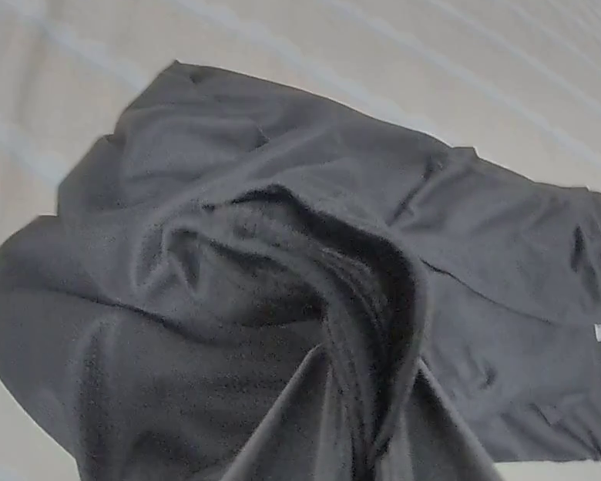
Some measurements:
Verify: the surface at [138, 393] has smaller depth from the camera than the surface at [362, 38].
[A] No
[B] Yes
=> B
Camera distance of the surface at [372, 135]?
[A] 249 millimetres
[B] 133 millimetres
=> A
the depth at the surface at [495, 255]?
[A] 1349 millimetres
[B] 246 millimetres
[C] 434 millimetres
[D] 765 millimetres
=> B
